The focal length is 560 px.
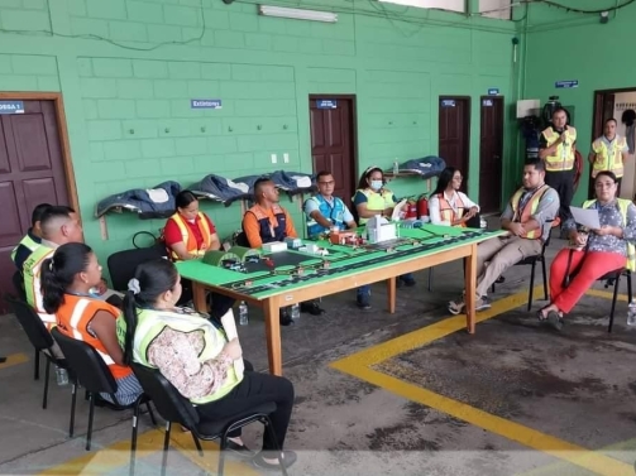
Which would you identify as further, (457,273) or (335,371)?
(457,273)

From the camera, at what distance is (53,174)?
530 cm

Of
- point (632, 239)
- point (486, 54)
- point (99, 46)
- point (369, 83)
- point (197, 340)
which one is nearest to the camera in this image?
point (197, 340)

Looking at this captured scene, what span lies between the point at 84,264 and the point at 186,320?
0.77 m

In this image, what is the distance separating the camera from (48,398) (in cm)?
351

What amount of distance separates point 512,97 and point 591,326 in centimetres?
608

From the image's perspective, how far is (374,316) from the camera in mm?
4667

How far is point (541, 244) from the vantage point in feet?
15.1

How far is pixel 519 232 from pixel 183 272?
277cm

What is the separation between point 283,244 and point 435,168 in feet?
14.8

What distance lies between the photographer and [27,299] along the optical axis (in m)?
3.32

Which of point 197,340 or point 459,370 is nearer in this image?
point 197,340

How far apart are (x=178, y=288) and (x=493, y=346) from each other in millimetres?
2517

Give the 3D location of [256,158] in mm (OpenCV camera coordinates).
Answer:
(-711, -918, 6499)

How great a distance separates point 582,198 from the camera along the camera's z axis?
885cm

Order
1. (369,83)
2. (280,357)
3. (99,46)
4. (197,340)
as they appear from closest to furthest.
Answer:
(197,340)
(280,357)
(99,46)
(369,83)

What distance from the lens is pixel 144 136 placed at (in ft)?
18.6

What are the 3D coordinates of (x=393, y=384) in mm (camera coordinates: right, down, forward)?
(465, 897, 3409)

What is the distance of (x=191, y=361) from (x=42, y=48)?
13.4 feet

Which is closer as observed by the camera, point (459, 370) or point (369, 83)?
point (459, 370)

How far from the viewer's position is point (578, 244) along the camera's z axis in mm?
4132

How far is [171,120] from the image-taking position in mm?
5826

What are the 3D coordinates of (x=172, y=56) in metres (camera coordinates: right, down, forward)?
(-1.47, -1.84, 5.74)
